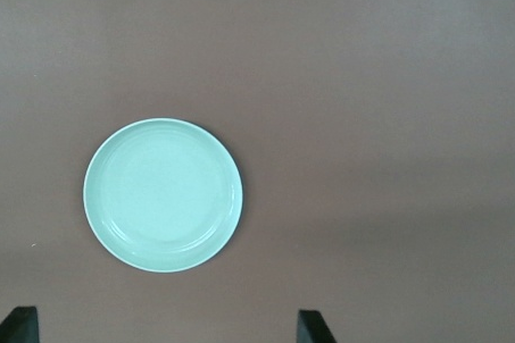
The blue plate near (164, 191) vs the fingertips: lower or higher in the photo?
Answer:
In the photo, the blue plate near (164, 191) appears higher than the fingertips.
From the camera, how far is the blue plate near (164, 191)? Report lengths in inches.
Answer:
22.3 inches, roughly.
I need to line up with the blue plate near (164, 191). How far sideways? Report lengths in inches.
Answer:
I'd say 1.3 inches left.
